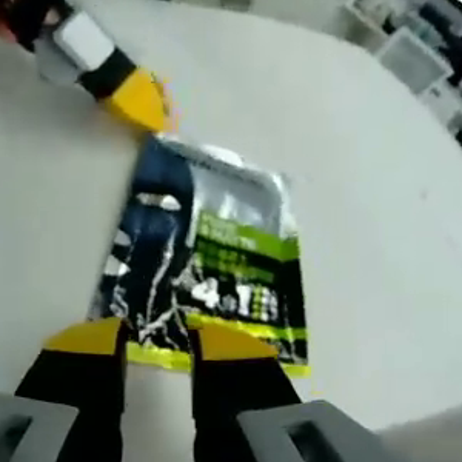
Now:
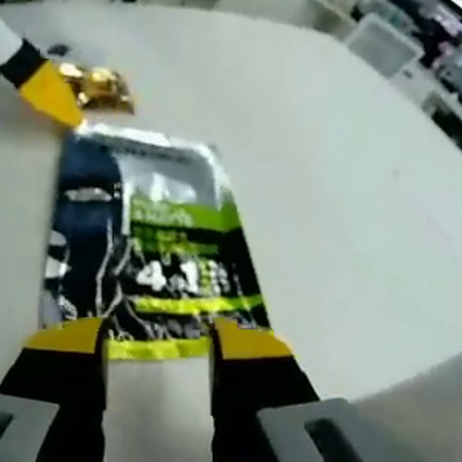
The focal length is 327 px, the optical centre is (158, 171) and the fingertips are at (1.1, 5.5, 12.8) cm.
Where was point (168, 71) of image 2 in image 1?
[208, 75]
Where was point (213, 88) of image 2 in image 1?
[252, 96]
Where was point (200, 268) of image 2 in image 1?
[254, 293]
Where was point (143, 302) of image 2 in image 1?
[193, 316]
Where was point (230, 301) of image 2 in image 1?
[275, 329]
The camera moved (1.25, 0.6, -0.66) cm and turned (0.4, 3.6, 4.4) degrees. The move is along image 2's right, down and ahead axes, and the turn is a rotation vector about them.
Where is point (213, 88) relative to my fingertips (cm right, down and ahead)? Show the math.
Match in image 1: (252, 96)
Lens distortion: too large to triangulate
Estimated depth ≈ 33.9 cm
Right of the camera ≈ 5.9 cm
Down from the camera ≈ -8.9 cm
From the fingertips = (right, down, depth) - fingertips = (5.9, -8.9, 33.9) - (1.1, 5.5, 12.8) = (4.8, -14.4, 21.1) cm
Between the fingers? no
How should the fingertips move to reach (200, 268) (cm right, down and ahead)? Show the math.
Match in image 1: (254, 293)
Lens distortion: too large to triangulate
Estimated depth ≈ 17.7 cm
Right of the camera ≈ 2.4 cm
Down from the camera ≈ 5.5 cm
From the fingertips = (right, down, depth) - fingertips = (2.4, 5.5, 17.7) - (1.1, 5.5, 12.8) = (1.3, 0.0, 4.9) cm
Between the fingers? no
